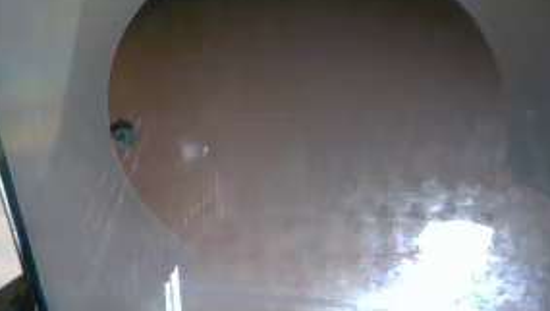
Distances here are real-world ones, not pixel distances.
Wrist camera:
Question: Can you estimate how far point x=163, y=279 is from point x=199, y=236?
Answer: 0.4in

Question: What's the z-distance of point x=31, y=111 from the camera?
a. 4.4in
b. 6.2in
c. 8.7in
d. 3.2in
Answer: d

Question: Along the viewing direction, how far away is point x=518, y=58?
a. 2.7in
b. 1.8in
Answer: a

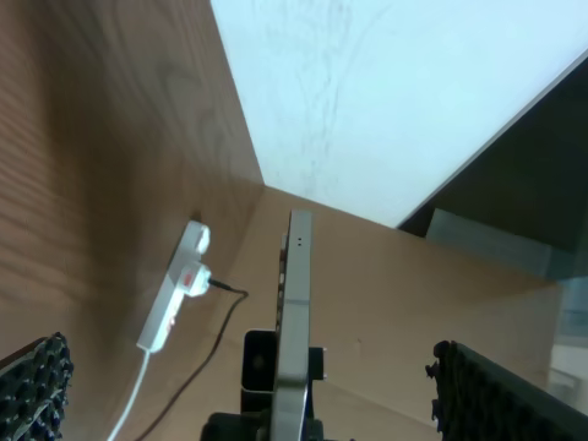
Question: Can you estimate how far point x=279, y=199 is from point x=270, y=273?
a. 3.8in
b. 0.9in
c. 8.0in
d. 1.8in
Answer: c

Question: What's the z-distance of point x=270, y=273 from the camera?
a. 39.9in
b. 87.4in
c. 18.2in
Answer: a

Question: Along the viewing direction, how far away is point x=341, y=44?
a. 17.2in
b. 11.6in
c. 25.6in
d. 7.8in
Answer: a

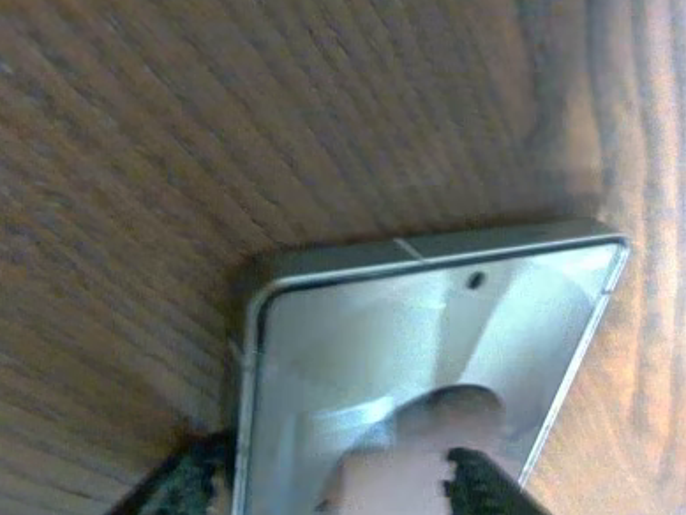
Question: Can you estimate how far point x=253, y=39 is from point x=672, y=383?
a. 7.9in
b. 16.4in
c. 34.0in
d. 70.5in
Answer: a

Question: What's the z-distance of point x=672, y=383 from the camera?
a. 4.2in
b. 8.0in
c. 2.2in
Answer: b

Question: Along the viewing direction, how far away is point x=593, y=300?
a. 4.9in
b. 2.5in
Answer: a

